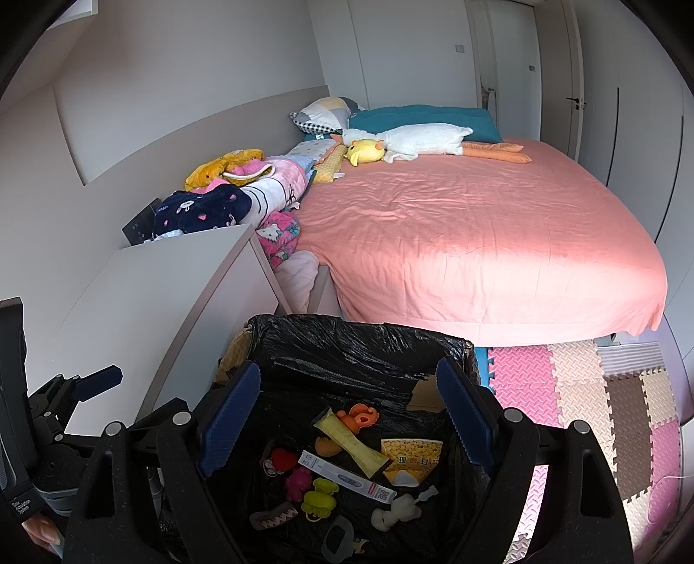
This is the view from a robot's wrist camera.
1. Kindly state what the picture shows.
The picture shows a gripper positioned over a black-lined container of assorted small items in a bedroom.
2. Let me know the depth of the white cabinet at pixel (165, 286). In mm, please.
Roughly 329 mm from the viewpoint.
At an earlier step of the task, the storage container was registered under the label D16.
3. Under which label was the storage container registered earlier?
D16
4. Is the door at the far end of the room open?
Yes, it is open.
5. Give me the depth of the yellow wrapper at pixel (351, 443). In mm, please.
I'd estimate 374 mm.
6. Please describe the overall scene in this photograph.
The view shows a bedroom with a large bed under a pink-orange cover, with pillows and plush items towards its far end. A pale cabinet stands to the left with clothing piled beyond it, and interlocking mats cover part of the floor on the right. In the foreground, two dark gripper jaws with blue pads extend over a container lined with black plastic that holds various small objects.
